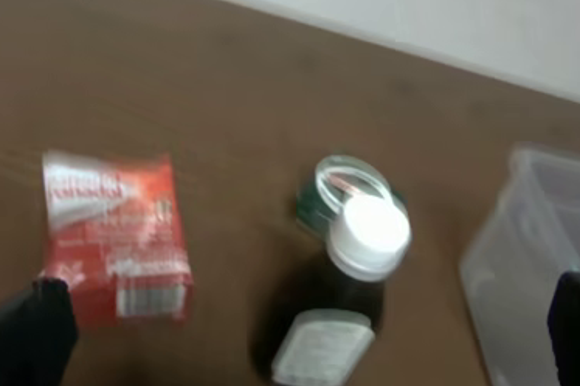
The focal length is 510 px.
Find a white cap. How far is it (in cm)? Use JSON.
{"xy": [369, 228], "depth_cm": 19.8}
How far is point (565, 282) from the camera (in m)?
0.090
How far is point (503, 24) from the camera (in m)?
0.610
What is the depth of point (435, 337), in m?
0.303
